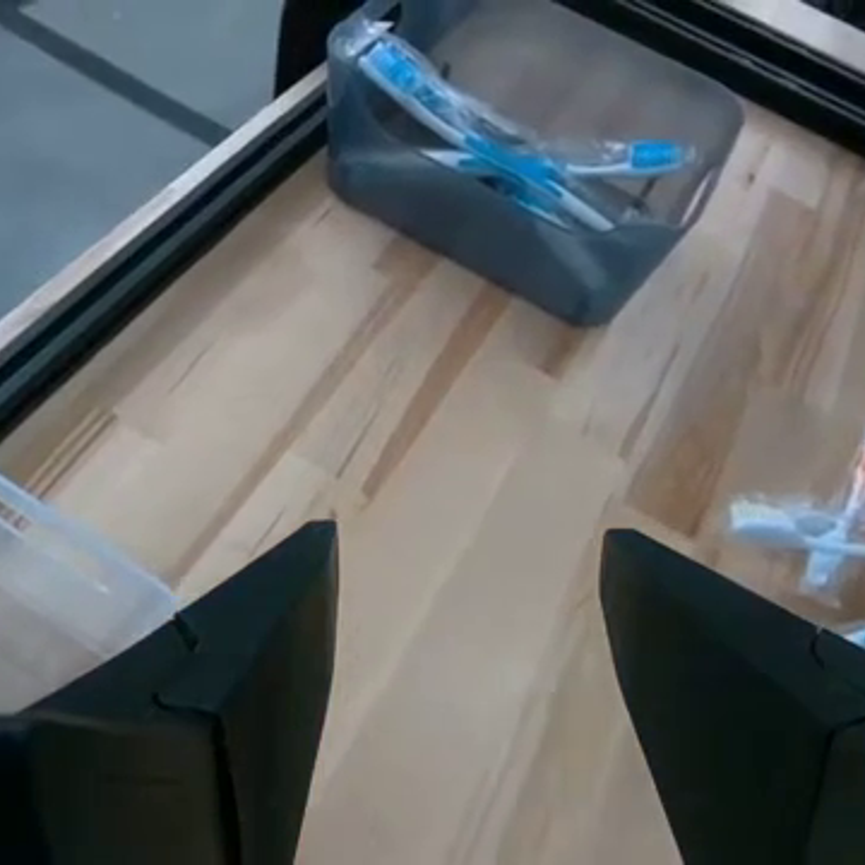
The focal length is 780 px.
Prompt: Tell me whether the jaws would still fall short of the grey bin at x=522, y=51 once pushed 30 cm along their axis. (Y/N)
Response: Y.

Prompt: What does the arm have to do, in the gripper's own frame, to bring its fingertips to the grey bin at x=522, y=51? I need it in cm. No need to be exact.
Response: Right: 6 cm, up: 12 cm, forward: 43 cm.

